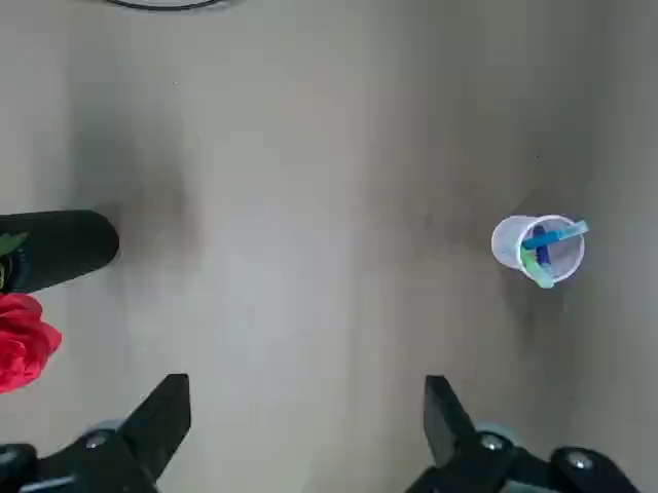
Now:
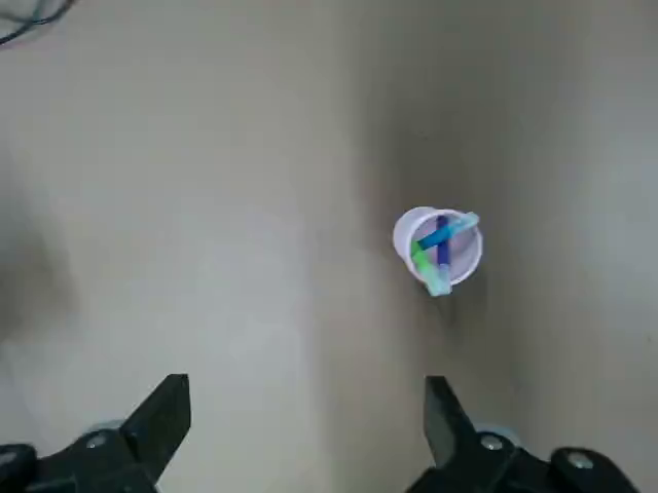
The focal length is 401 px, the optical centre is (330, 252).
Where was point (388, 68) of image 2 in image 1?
[520, 89]
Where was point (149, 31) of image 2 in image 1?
[325, 17]
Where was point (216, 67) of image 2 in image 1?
[374, 58]
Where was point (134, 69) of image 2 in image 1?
[304, 46]
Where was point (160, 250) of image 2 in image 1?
[287, 207]
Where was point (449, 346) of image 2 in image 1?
[520, 345]
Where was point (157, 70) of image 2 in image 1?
[324, 51]
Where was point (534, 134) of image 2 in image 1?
[632, 169]
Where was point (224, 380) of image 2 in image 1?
[313, 337]
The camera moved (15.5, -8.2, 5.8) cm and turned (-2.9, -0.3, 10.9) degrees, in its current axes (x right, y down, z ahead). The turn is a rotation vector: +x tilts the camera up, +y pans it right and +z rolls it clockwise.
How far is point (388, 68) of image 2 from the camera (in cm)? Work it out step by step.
Same point in image 1: (520, 89)
Lens distortion: small
Without the rotation = (520, 89) rotated by (2.9, 0.3, -10.9) degrees = (490, 30)
Disparity in x = 490 - 388 = 102 px
Pixels from centre = 490 - 330 = 160 px
Depth = (focal length · move right - pixels from centre · move ahead) / disparity = (401 · 15.5 - 160 · 5.8) / 102 = (6215.5 - 928) / 102 = 5287.5 / 102 = 51.8 cm
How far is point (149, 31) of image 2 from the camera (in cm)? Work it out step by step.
Same point in image 1: (325, 17)
Lens distortion: small
Without the rotation = (325, 17) rotated by (2.9, 0.3, -10.9) degrees = (279, -6)
Disparity in x = 279 - 149 = 130 px
Pixels from centre = 279 - 330 = -51 px
Depth = (focal length · move right - pixels from centre · move ahead) / disparity = (401 · 15.5 - (-51) · 5.8) / 130 = (6215.5 - (-295.8)) / 130 = 6511.3 / 130 = 50.1 cm
